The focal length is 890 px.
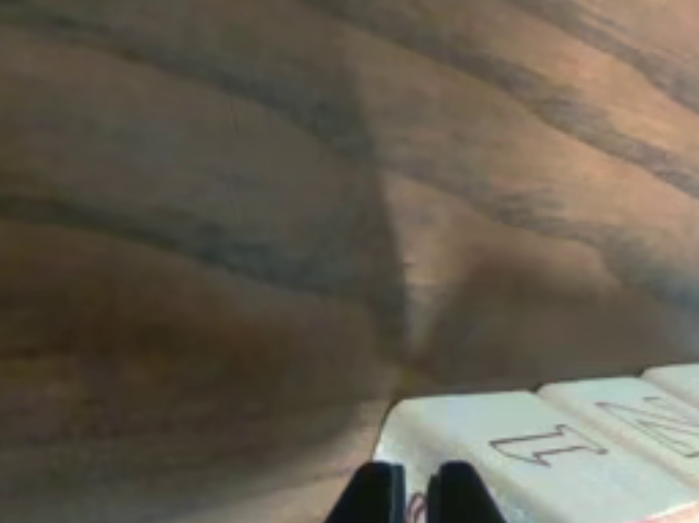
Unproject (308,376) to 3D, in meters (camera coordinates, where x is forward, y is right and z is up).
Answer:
(0.100, -0.004, -0.012)

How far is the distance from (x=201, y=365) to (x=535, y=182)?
0.164 feet

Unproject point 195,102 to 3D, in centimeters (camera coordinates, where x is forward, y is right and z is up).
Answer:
(7.8, -1.3, 1.4)

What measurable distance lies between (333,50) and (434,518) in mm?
45

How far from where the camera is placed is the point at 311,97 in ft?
0.281

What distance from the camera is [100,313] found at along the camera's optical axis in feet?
0.262

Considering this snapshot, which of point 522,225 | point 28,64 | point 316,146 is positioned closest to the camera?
point 28,64

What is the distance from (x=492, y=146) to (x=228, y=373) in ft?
0.134

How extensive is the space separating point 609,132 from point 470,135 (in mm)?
29

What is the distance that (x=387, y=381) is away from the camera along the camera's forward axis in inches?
4.29

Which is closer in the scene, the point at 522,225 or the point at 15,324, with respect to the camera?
the point at 15,324

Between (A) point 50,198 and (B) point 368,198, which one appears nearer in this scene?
(A) point 50,198

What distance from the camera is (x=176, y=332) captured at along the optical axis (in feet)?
0.283

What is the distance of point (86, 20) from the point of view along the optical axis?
69 millimetres

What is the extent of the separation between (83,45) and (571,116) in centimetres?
6.6

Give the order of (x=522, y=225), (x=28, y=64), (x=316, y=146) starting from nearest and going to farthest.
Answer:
(x=28, y=64)
(x=316, y=146)
(x=522, y=225)

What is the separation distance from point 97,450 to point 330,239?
30 millimetres

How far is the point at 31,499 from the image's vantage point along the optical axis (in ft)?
0.272

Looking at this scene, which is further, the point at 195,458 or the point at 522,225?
the point at 522,225

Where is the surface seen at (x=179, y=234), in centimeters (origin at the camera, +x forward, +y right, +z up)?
(8.2, -1.5, 0.3)

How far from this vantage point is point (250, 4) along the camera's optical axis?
3.06 inches

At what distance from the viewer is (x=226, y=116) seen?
0.080m

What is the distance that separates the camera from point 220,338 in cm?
9.0
